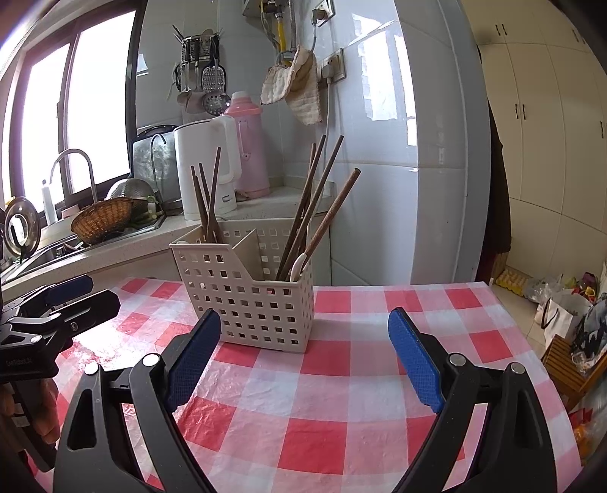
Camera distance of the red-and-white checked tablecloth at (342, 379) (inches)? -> 8.8 in.
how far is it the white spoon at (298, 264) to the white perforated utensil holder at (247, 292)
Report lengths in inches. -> 2.7 in.
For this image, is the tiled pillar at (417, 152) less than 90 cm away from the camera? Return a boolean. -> True
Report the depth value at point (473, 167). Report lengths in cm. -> 41.3 cm.
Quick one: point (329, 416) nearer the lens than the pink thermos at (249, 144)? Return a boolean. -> True
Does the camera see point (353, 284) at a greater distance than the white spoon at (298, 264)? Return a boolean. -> True
